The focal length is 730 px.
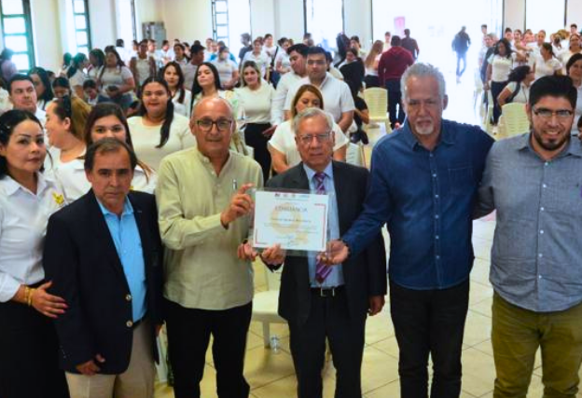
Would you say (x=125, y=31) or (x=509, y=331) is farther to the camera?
(x=125, y=31)

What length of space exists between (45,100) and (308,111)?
6.06 meters

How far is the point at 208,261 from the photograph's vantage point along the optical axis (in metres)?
2.97

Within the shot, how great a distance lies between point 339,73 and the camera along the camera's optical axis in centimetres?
869

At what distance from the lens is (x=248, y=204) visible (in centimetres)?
275

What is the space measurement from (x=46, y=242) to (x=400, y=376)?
154 centimetres

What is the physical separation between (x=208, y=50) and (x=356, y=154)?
1184cm

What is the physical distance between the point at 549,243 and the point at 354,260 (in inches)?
31.5

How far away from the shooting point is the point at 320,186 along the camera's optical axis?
120 inches

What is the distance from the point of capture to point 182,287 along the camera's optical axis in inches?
118

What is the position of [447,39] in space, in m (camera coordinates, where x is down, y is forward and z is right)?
(-4.77, 21.25, 4.67)

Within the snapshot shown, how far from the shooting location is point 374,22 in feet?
65.7

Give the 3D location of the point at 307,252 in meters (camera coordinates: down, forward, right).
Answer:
(0.22, 3.02, 0.07)

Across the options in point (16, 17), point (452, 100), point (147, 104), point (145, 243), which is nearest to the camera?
point (145, 243)

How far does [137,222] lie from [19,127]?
21.8 inches

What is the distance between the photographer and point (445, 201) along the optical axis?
2.90 m

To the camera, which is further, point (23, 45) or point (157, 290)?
point (23, 45)

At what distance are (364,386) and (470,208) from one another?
1.57m

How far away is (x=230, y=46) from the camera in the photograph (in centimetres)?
2070

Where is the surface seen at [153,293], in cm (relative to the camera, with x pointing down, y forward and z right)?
(37, 292, -53)

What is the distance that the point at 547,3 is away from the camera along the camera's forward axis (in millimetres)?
18976

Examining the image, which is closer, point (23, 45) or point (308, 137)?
point (308, 137)

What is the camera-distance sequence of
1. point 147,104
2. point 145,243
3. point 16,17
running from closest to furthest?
point 145,243 → point 147,104 → point 16,17
